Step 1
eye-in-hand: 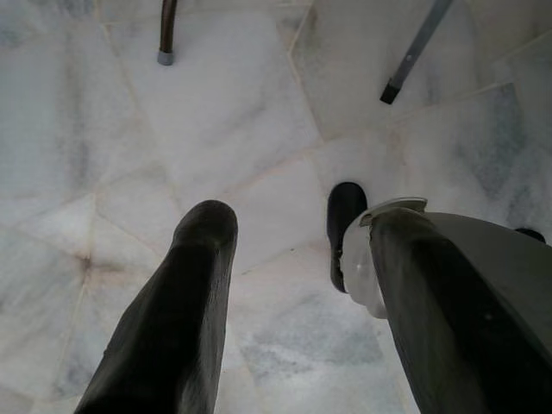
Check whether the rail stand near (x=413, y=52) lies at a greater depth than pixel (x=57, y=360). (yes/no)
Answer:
no
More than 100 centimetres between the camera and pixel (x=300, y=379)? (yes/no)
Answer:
no
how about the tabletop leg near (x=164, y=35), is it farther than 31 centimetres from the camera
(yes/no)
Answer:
yes
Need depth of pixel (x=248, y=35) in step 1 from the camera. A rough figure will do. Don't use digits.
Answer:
sixty-one centimetres
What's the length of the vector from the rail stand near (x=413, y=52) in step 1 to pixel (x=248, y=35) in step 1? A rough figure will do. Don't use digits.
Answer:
twenty-eight centimetres
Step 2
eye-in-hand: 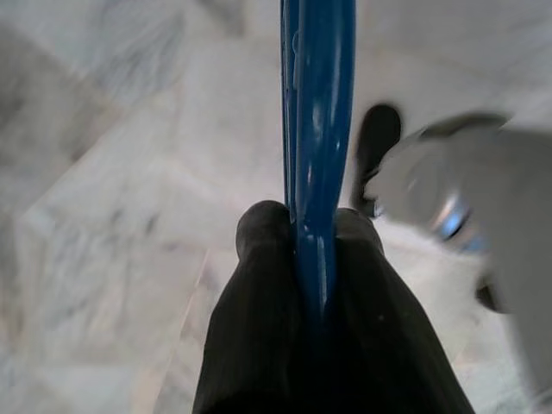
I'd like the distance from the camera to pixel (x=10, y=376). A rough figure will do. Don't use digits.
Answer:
eighty-two centimetres
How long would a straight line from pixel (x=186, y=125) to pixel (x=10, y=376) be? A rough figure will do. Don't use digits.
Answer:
seventy-four centimetres
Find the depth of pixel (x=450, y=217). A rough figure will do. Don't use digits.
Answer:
twenty-five centimetres
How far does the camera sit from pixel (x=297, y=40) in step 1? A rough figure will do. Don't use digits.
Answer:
sixty centimetres
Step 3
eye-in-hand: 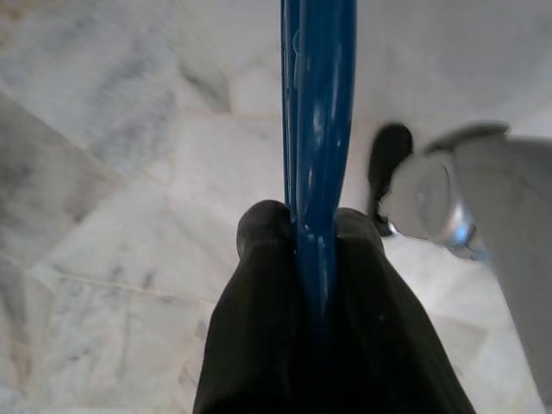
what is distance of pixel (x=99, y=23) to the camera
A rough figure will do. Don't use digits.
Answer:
sixty-one centimetres
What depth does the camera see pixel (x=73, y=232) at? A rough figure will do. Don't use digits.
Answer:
seventy-one centimetres
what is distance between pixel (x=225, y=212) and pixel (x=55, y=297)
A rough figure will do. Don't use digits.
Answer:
forty-four centimetres
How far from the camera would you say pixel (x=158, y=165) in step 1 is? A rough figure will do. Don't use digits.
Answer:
sixty-four centimetres
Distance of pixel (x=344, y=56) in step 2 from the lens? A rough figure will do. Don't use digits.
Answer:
six centimetres
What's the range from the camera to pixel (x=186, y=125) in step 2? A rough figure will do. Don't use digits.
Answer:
sixty-two centimetres
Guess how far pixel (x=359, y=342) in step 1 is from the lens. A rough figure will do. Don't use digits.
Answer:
sixty-three centimetres
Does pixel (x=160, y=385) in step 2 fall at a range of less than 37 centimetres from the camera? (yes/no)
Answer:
no
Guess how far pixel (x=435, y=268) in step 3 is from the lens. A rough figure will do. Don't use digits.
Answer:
sixty-five centimetres
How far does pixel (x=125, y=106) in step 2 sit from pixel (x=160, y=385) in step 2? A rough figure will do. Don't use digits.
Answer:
sixty centimetres
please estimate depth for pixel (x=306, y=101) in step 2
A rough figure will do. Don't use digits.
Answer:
six centimetres
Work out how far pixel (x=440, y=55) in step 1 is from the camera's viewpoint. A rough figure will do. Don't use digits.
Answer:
fifty-nine centimetres
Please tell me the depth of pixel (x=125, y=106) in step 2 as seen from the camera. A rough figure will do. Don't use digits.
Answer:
sixty-two centimetres
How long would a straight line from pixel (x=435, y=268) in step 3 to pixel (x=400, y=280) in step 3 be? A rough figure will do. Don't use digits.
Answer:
sixty-four centimetres
